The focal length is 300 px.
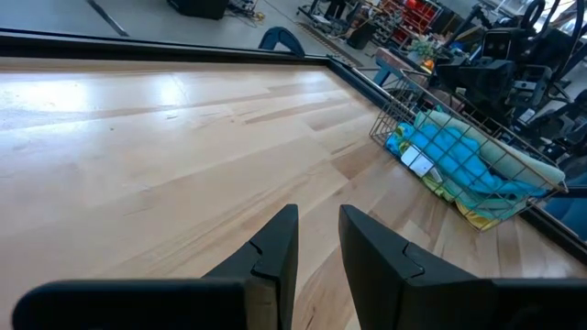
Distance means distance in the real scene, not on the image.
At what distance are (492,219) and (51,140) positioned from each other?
0.548 meters

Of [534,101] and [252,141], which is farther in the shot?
[534,101]

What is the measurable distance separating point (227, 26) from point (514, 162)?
11.289 ft

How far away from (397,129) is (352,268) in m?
0.492

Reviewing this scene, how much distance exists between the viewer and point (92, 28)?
6.469 feet

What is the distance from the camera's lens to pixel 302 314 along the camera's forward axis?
0.213 meters

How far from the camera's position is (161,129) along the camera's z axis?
0.943 feet

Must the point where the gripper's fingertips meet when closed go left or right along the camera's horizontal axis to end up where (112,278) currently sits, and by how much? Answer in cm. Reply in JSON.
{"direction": "left", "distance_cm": 11.7}

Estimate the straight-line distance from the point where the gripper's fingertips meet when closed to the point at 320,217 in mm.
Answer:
198

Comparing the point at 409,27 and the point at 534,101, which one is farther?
the point at 409,27

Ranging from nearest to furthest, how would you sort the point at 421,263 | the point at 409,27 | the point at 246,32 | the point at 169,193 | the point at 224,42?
the point at 421,263
the point at 169,193
the point at 224,42
the point at 246,32
the point at 409,27

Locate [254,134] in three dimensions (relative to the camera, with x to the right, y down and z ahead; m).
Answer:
(-0.050, -0.041, 0.361)

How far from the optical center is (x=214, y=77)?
0.420 meters

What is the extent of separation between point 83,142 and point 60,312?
0.801 ft

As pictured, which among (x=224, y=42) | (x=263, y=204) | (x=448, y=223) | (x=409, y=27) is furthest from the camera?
(x=409, y=27)

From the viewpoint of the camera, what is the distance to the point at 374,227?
0.277 feet

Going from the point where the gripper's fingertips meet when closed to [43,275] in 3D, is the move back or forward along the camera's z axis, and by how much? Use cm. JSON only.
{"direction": "forward", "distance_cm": 4.8}

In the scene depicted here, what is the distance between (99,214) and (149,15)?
2951 mm

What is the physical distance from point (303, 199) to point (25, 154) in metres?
0.227

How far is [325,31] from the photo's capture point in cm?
477.7

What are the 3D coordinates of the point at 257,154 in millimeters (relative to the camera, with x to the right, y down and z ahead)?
(-43, -15, 333)

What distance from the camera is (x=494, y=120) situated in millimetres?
585

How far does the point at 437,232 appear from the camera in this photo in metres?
0.399

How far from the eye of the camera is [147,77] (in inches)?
13.43

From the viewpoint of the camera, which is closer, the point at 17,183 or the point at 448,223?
the point at 17,183

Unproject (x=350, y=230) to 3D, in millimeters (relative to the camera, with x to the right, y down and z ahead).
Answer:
(16, 19, 89)

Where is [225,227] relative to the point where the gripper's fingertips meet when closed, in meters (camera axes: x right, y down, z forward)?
(-0.066, 0.029, 0.128)
